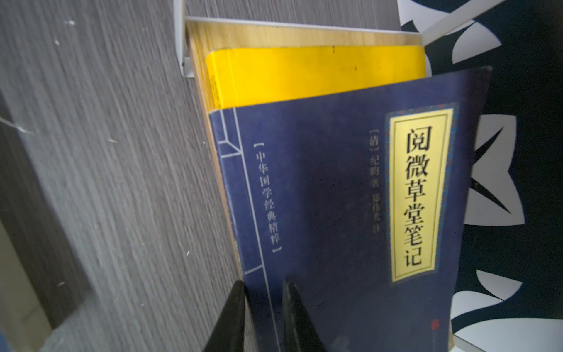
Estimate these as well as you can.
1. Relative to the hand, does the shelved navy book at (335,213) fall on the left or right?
Right.
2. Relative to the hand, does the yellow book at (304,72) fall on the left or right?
Right.
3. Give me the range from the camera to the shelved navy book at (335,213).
10.0 centimeters.
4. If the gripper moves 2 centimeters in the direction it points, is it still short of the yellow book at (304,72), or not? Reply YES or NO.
YES.
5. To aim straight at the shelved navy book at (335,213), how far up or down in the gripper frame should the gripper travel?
2.7 centimeters up.
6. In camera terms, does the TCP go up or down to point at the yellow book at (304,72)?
Up.
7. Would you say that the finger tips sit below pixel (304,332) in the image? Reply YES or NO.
NO.
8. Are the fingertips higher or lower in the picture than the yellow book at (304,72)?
Lower.
